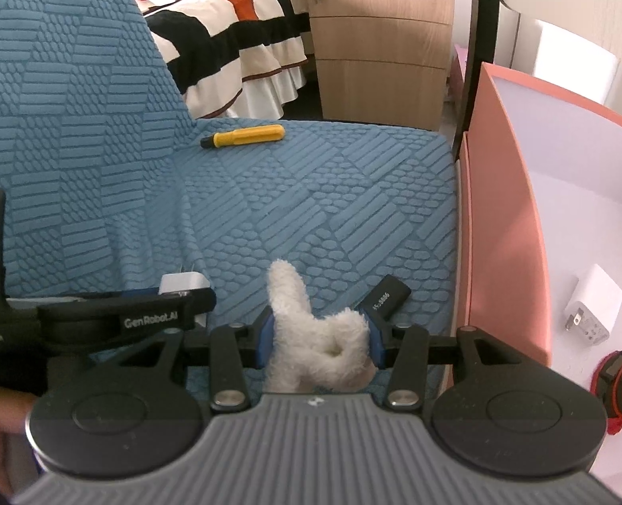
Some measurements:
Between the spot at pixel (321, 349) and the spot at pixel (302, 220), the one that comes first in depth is the spot at pixel (321, 349).
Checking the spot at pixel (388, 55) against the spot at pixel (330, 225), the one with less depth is the spot at pixel (330, 225).
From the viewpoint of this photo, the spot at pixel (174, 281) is 23 centimetres away.
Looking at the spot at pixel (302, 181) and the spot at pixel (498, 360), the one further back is the spot at pixel (302, 181).
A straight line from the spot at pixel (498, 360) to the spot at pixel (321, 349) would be 7 centimetres long.
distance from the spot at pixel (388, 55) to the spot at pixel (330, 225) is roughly 71 centimetres
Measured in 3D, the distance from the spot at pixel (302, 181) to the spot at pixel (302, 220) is 5 centimetres.
